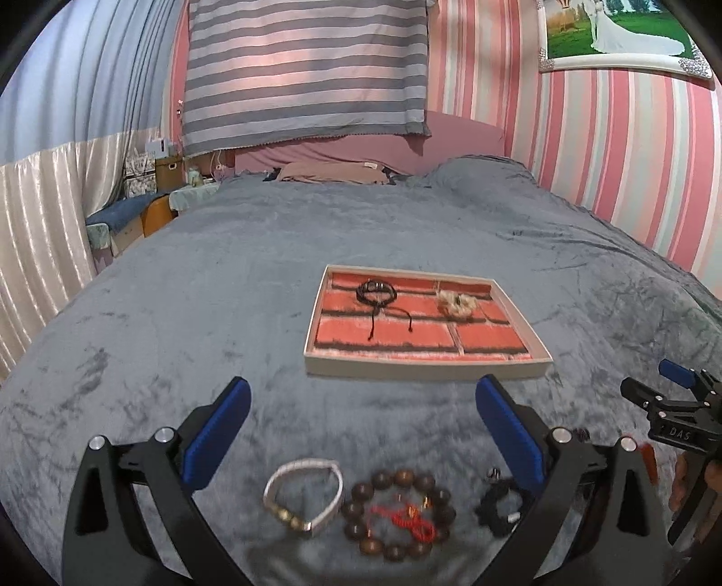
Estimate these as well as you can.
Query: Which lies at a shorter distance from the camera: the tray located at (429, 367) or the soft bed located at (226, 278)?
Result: tray
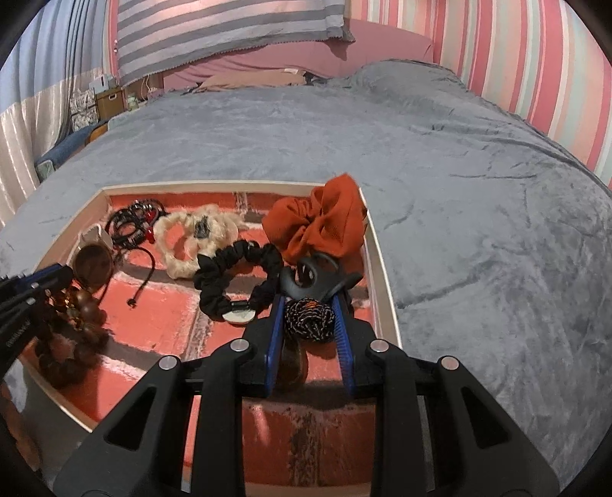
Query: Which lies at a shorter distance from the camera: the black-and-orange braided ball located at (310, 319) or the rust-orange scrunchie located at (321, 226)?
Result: black-and-orange braided ball
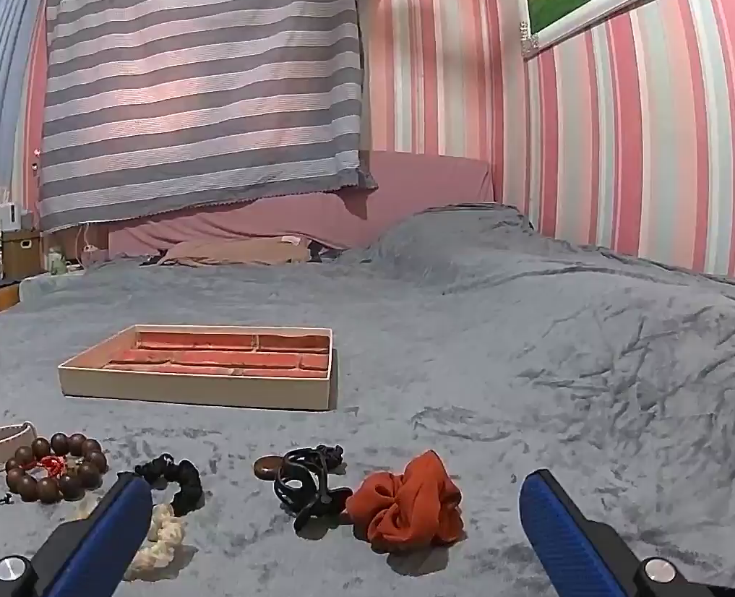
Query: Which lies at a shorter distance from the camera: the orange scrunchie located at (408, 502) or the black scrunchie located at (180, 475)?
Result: orange scrunchie
